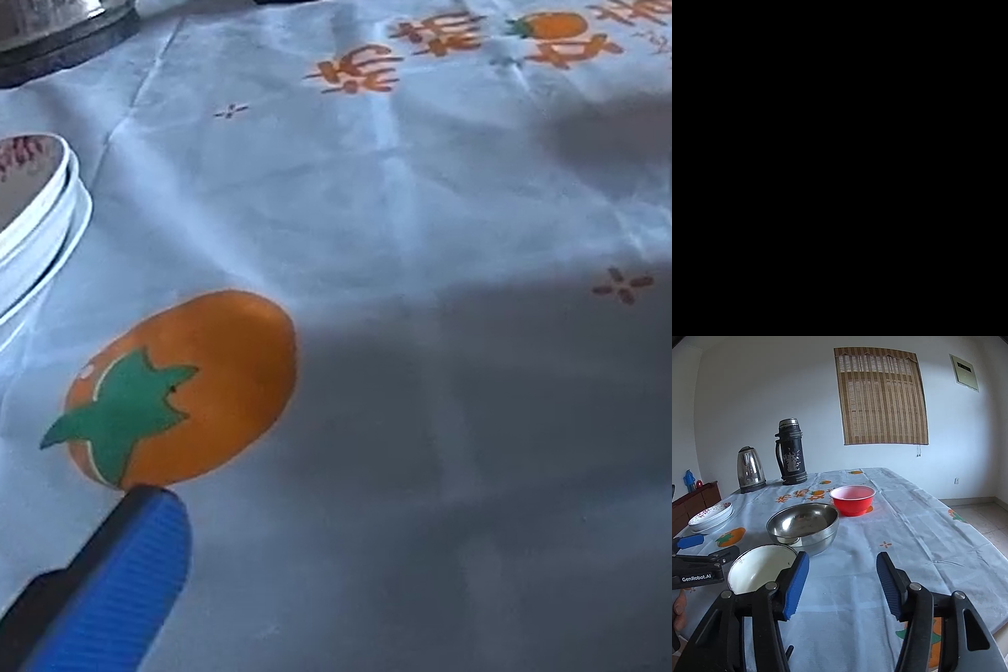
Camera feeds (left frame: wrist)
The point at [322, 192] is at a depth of 33.6 cm.
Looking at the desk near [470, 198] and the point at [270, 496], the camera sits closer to the point at [270, 496].
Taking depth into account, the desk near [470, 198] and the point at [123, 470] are 17.5 cm apart.
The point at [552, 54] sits 41.1 cm from the camera.
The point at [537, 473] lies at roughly 19.5 cm from the camera.
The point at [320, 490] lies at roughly 20.9 cm from the camera.
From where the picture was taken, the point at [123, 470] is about 23.2 cm away.
